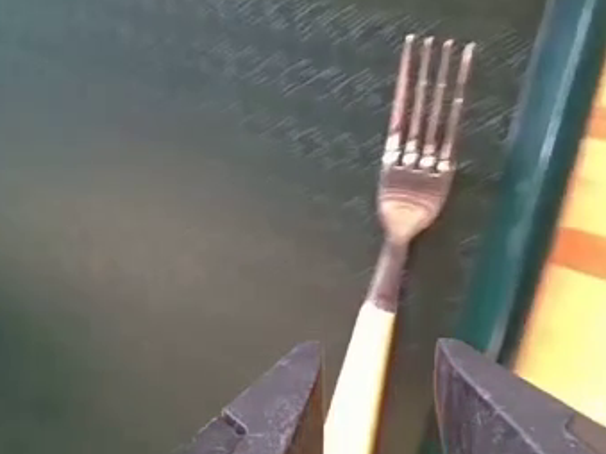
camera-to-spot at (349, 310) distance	0.212 m
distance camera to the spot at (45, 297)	0.255 m
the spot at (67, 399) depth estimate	0.248 m
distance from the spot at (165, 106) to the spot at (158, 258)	0.062 m
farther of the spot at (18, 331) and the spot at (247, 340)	the spot at (18, 331)
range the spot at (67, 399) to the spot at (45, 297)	0.045 m
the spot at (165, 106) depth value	0.242 m
